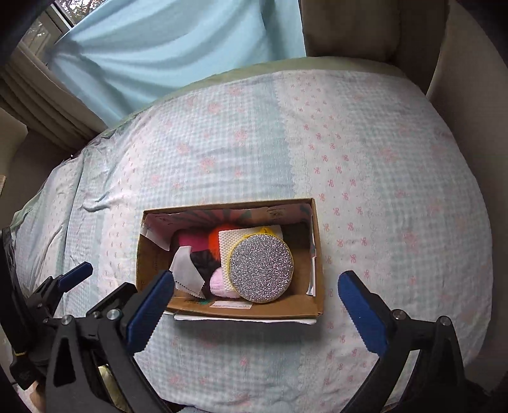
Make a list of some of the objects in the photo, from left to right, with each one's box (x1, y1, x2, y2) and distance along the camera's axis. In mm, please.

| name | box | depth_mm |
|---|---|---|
| white textured cloth | [16, 70, 492, 413] | 318 |
| cardboard box | [136, 199, 324, 324] | 274 |
| red yarn ball | [209, 223, 242, 262] | 326 |
| white textured cloth | [218, 225, 283, 292] | 312 |
| round silver glitter sponge | [229, 234, 294, 303] | 293 |

